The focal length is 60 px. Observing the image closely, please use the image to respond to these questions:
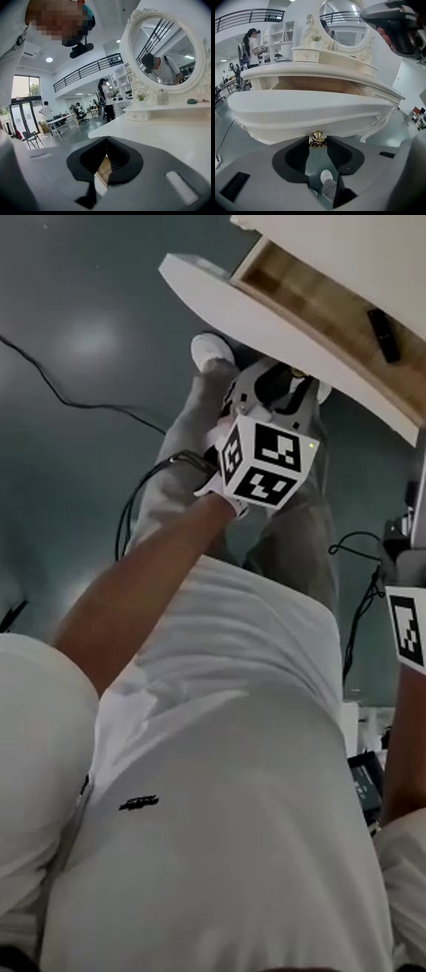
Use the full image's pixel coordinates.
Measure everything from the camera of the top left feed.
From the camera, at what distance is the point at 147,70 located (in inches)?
14.25

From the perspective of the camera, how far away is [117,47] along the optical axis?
11.271ft

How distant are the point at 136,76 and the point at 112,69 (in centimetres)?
353.6

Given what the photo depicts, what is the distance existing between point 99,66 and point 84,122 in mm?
3620

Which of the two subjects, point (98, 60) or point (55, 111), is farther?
point (55, 111)

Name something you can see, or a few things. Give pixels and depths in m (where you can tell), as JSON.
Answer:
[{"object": "small potted plant", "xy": [141, 97], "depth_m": 0.355}, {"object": "tabletop", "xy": [181, 141]}, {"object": "clear jar", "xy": [162, 97]}]

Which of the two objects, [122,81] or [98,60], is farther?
[98,60]

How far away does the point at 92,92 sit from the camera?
17.109 feet

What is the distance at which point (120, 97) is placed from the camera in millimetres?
2420

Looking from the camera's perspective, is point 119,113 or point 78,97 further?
point 78,97

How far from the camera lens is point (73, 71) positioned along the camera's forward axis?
3975mm

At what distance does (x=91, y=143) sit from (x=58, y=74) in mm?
6423

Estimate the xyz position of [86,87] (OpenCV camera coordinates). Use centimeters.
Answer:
(-145.4, -139.0, 462.0)

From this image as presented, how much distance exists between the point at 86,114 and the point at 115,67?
3240mm

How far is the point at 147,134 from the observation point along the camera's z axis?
0.824 feet

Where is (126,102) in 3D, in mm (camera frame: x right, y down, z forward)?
(590, -99, 1712)

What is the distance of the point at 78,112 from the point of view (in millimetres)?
3260

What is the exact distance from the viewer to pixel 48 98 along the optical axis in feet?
12.957
